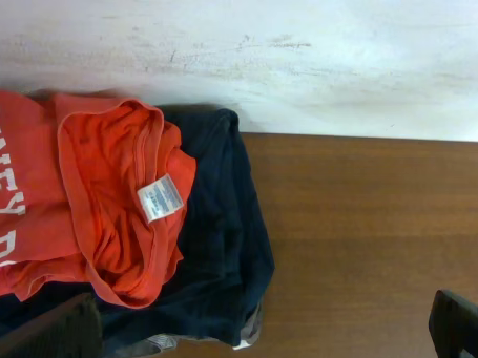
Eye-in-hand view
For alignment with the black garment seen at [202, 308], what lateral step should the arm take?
6.1 centimetres to the left.
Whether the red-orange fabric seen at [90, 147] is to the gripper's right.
No.
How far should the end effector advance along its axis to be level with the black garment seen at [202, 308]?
~16.6 centimetres.
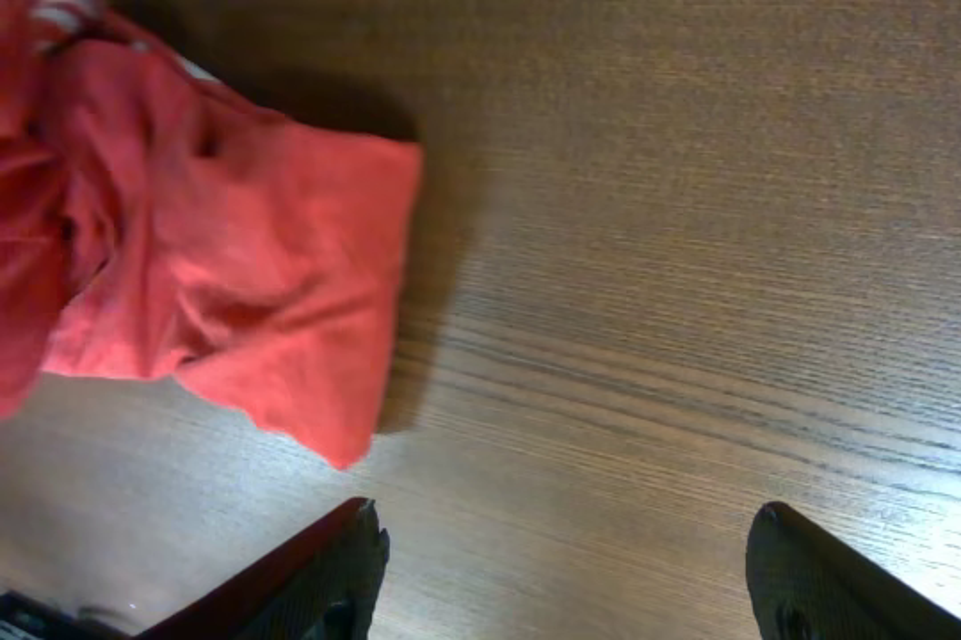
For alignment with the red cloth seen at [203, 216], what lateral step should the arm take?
13.9 centimetres to the left.
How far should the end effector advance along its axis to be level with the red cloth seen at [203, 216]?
~14.4 centimetres.
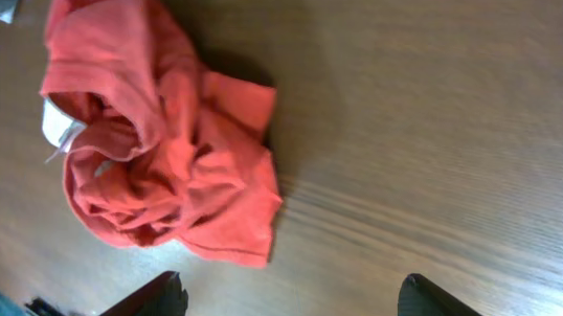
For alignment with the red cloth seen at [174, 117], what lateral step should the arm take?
8.0 centimetres to the left.
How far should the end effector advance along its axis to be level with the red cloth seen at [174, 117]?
~15.0 centimetres.
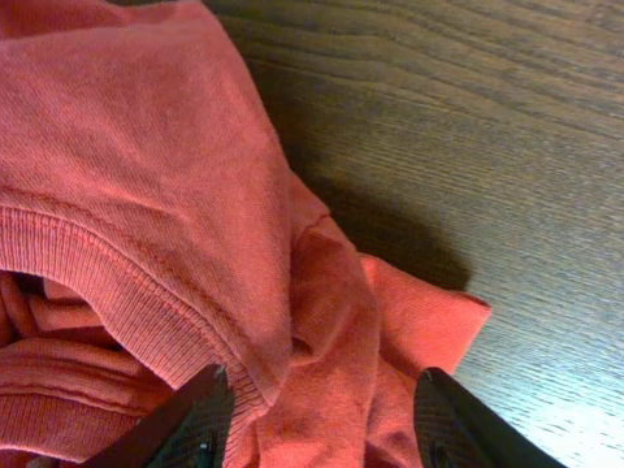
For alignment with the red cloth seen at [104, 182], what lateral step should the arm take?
5.0 centimetres to the left.
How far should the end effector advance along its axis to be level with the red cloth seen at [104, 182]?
~2.1 centimetres.
